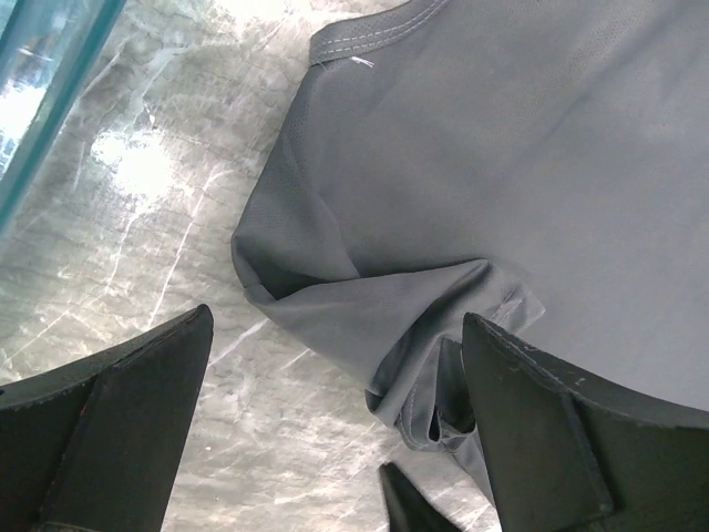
| closer to viewer the spot at (325, 412) vs the spot at (526, 513) | the spot at (526, 513) |
| the spot at (368, 81) depth (from camera) | 18 cm |
| depth at the spot at (154, 355) | 11 cm |
| the spot at (71, 47) observed depth | 15 cm |
| camera range to the spot at (312, 318) | 20 cm |
| lens-to-spot at (606, 190) distance | 23 cm |
| the spot at (325, 412) / the spot at (526, 513) distance | 18 cm |
